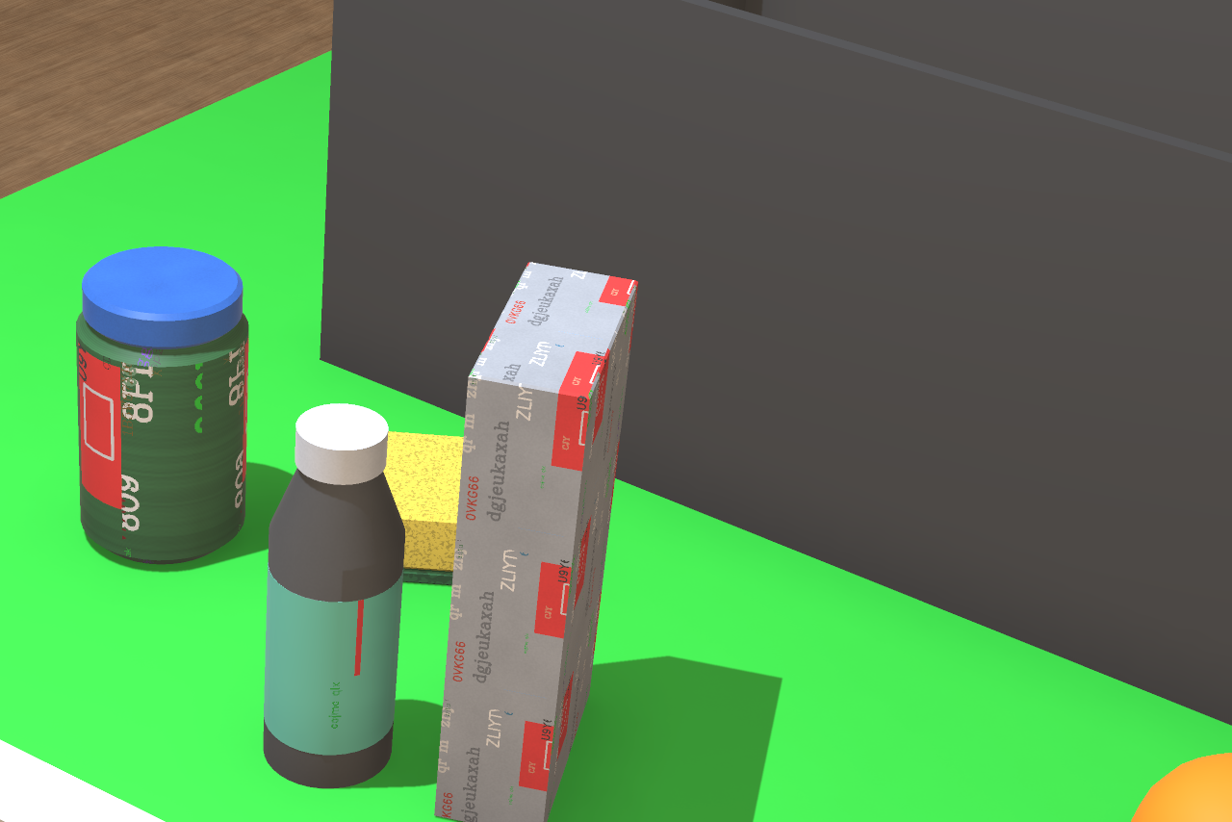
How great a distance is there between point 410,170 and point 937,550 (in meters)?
0.279

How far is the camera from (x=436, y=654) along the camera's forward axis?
2.747ft

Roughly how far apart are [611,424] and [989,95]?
0.193 meters

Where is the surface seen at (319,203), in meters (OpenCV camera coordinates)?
(-0.158, -0.111, 1.172)

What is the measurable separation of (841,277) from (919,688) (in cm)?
16.3

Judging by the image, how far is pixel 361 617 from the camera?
0.730 m

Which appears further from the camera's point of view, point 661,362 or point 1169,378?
point 661,362

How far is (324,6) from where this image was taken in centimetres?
397.7

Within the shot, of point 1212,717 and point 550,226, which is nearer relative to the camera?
point 1212,717

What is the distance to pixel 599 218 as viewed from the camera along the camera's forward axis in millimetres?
910

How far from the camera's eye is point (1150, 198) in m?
0.782

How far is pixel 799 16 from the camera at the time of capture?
1271 millimetres

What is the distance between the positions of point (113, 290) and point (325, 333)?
200mm

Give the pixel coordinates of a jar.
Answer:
[162,404]

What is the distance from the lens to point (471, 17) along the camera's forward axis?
0.904 metres

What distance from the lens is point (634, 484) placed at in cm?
95.6

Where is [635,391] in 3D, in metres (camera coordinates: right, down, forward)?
(0.008, -0.008, 0.936)
